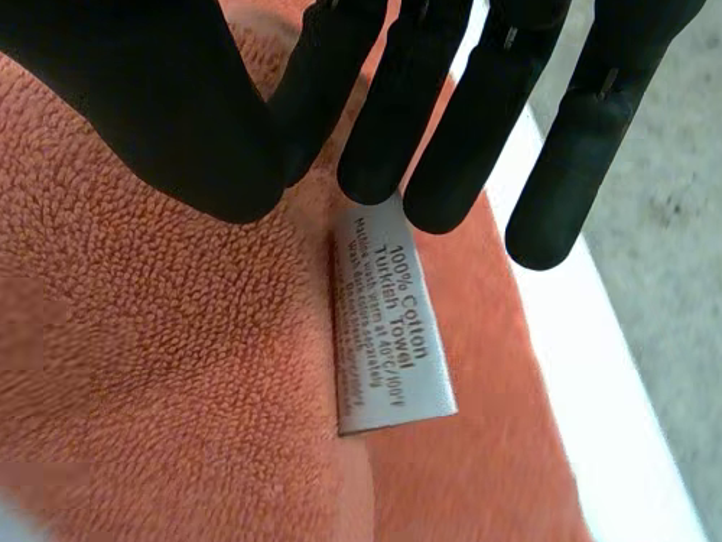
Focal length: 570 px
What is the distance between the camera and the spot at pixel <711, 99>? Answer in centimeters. 43.8 centimeters
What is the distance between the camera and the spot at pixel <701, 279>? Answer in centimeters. 44.9 centimeters
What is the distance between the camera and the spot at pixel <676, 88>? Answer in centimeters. 45.4 centimeters
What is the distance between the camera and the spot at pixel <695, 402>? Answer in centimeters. 45.7 centimeters
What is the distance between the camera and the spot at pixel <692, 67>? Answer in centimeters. 44.5 centimeters
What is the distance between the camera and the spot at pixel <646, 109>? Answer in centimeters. 46.9 centimeters
